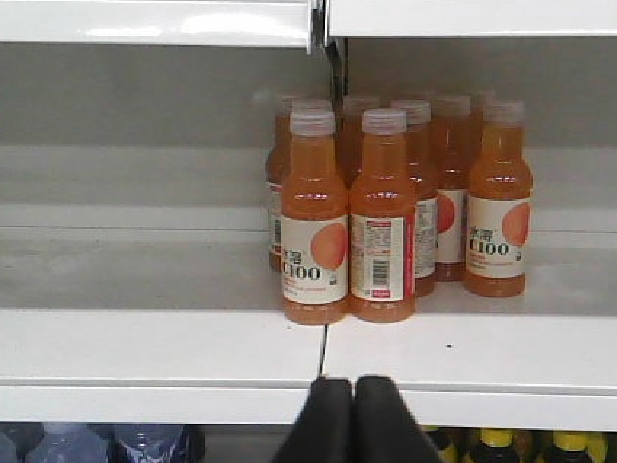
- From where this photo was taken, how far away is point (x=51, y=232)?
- about 91.4 centimetres
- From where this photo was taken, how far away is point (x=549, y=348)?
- about 62.1 centimetres
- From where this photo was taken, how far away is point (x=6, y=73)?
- about 87.1 centimetres
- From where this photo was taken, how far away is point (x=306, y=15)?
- about 47.8 centimetres
